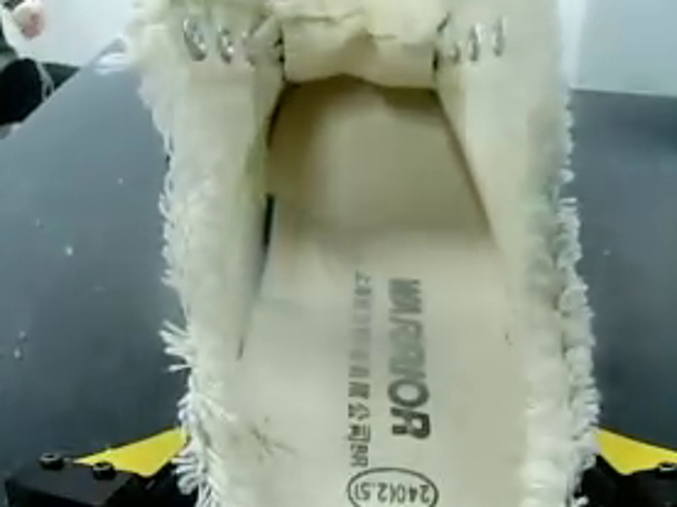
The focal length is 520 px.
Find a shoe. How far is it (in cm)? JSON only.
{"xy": [356, 104], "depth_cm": 17.1}
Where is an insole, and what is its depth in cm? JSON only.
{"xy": [383, 471], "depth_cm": 9.2}
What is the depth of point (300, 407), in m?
0.103
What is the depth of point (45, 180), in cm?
22.2
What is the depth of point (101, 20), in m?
1.339
